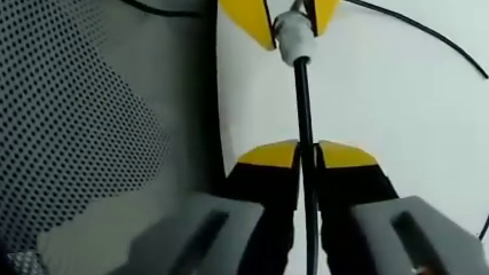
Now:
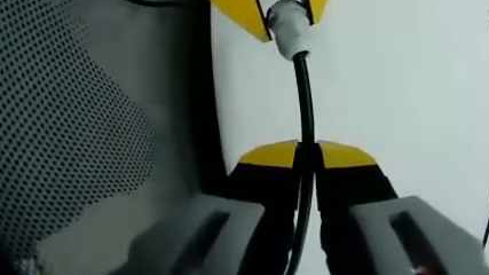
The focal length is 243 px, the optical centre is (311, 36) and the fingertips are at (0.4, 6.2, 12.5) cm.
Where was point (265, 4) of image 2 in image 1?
[273, 14]
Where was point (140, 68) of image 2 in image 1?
[149, 72]
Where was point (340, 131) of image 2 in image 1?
[343, 134]
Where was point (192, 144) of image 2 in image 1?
[200, 146]
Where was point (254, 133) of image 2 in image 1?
[259, 138]
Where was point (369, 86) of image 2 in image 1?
[374, 93]
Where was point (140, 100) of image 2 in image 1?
[149, 102]
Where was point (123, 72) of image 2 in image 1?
[132, 74]
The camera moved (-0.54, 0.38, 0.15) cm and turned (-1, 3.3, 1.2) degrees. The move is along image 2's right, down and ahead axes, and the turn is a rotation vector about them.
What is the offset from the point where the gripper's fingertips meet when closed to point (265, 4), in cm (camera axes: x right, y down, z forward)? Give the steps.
In image 1: (273, 14)
Lens distortion: small
With the camera's turn undone = (273, 14) rotated by (1, -3.3, -1.2) degrees = (258, 10)
Parallax in x = 258 - 265 = -7 px, too small to triangulate
Depth ~ 24.9 cm
Right of the camera ~ -4.9 cm
Down from the camera ~ -3.4 cm
From the fingertips = (right, down, depth) - fingertips = (-4.9, -3.4, 24.9) - (0.4, 6.2, 12.5) = (-5.3, -9.6, 12.4) cm
Between the fingers? no
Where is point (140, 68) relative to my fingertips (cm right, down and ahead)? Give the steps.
In image 1: (149, 72)
Lens distortion: too large to triangulate
Depth ~ 17.3 cm
Right of the camera ~ -15.1 cm
Down from the camera ~ 2.8 cm
From the fingertips = (right, down, depth) - fingertips = (-15.1, 2.8, 17.3) - (0.4, 6.2, 12.5) = (-15.5, -3.4, 4.8) cm
Between the fingers? no
